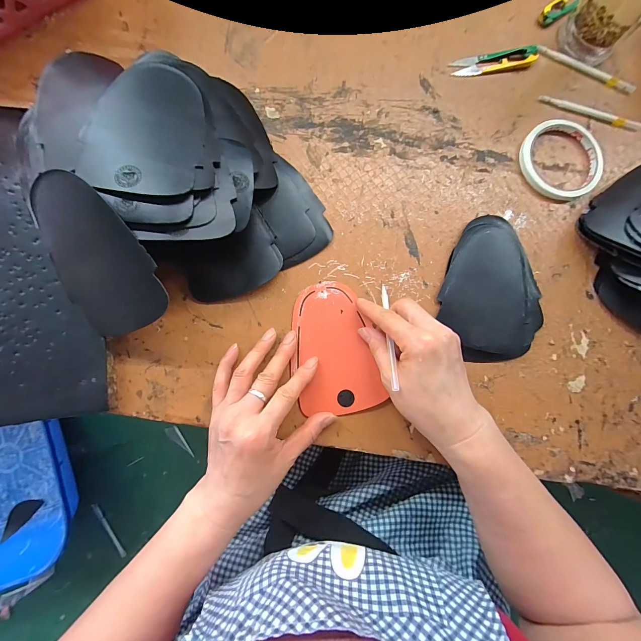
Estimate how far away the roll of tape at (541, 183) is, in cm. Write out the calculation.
Endpoints: (518, 161), (604, 161)
Real size ≈ 9.8 cm
Size in pixels = 604 - 518 = 86 px
Focal length ≈ 310 px
Distance from the camera = focal length * real size / size in pixels = 310 * 9.8 / 86 = 35.3 cm
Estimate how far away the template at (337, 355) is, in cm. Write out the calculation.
Endpoints: (307, 287), (350, 414)
Real size ≈ 13.8 cm
Size in pixels = sqrt((350 - 307)^2 + (414 - 287)^2) = 134 px
Distance from the camera = focal length * real size / size in pixels = 310 * 13.8 / 134 = 31.9 cm
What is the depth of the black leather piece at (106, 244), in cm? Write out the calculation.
Endpoints: (51, 170), (132, 332)
Real size ≈ 15.3 cm
Size in pixels = sqrt((132 - 51)^2 + (332 - 170)^2) = 181 px
Distance from the camera = focal length * real size / size in pixels = 310 * 15.3 / 181 = 26.2 cm
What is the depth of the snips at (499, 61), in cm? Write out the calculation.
Endpoints: (451, 73), (538, 57)
Real size ≈ 10.4 cm
Size in pixels = sqrt((538 - 451)^2 + (73 - 57)^2) = 88 px
Distance from the camera = focal length * real size / size in pixels = 310 * 10.4 / 88 = 36.6 cm
